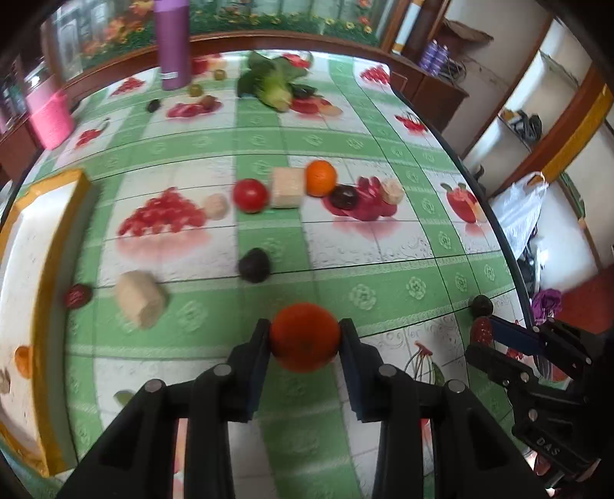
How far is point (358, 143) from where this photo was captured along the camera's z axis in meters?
0.28

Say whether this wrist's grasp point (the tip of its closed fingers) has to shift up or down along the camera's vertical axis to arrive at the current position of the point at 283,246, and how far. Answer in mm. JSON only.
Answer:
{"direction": "up", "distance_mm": 50}

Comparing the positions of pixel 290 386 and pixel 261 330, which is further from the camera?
pixel 290 386

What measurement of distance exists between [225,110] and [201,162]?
12.3cm

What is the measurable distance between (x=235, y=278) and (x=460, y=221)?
27.9cm

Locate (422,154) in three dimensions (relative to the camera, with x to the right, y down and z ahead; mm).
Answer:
(186, -172, 307)

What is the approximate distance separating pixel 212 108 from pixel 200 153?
0.12 m

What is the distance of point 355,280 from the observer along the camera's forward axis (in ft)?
0.63

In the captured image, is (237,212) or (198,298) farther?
(237,212)

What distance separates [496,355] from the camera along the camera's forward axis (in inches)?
4.04

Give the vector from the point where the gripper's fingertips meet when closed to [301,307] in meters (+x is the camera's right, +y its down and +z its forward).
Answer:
(-0.001, -0.014, -0.018)

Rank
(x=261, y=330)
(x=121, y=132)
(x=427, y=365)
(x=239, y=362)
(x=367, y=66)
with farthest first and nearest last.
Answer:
(x=367, y=66)
(x=121, y=132)
(x=427, y=365)
(x=261, y=330)
(x=239, y=362)

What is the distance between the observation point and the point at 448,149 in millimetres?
332

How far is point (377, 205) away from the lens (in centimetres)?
23.5

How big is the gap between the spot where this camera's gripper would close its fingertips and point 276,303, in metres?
0.05

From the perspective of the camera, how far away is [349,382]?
8.5cm

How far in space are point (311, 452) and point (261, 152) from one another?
0.29 metres

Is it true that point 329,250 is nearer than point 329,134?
Yes

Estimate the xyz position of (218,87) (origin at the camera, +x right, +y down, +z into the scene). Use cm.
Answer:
(-14.8, -31.0, 30.7)

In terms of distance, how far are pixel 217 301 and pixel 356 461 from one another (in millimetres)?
163

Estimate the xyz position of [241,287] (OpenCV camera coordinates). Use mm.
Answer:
(-46, 18, 173)

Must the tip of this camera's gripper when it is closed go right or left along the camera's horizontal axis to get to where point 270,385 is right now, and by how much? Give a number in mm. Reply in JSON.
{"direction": "left", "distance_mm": 22}

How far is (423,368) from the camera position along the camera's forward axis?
0.549 feet

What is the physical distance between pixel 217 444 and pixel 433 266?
235 mm

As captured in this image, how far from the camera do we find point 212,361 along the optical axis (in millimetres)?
146

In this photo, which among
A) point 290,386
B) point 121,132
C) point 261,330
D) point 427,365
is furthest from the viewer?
point 121,132

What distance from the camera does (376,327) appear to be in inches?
6.99
